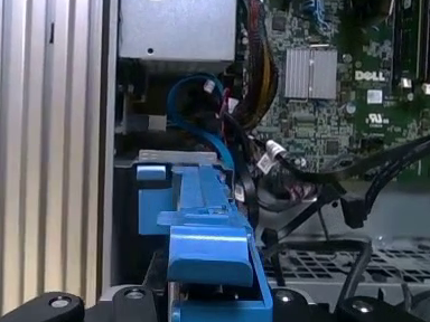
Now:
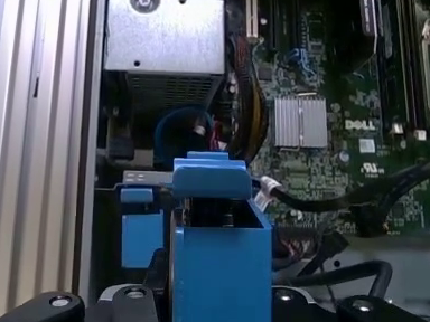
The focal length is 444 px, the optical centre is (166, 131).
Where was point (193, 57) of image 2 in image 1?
[205, 43]
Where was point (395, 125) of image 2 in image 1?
[404, 79]
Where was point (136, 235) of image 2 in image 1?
[150, 206]
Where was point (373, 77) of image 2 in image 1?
[389, 26]
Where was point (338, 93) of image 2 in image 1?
[351, 43]
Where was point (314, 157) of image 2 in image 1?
[321, 107]
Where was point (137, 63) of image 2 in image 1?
[150, 50]
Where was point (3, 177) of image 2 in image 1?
[27, 123]
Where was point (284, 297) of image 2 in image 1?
on the gripper
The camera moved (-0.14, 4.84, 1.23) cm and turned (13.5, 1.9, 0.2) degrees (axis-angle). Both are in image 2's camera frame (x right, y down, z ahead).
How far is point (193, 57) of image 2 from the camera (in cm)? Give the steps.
Match in image 1: (205, 43)
Lens distortion: small
Corrected for the turn = (205, 43) rotated by (-13.5, -1.9, -0.2) degrees = (189, 149)
Disparity in y = 149 - 57 = 92 px
Pixels from centre = 149 - 131 = 18 px
Depth = (focal length · move down - pixels from centre · move ahead) / disparity = (444 · 4.84 - 18 · 1.23) / 92 = (2148.96 - 22.14) / 92 = 2126.82 / 92 = 23.1 cm
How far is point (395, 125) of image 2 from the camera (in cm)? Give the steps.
Match in image 1: (404, 79)
Lens distortion: small
Corrected for the turn = (404, 79) rotated by (-13.5, -1.9, -0.2) degrees = (385, 183)
Disparity in y = 183 - 125 = 58 px
Pixels from centre = 183 - 131 = 52 px
Depth = (focal length · move down - pixels from centre · move ahead) / disparity = (444 · 4.84 - 52 · 1.23) / 58 = (2148.96 - 63.96) / 58 = 2085 / 58 = 35.9 cm
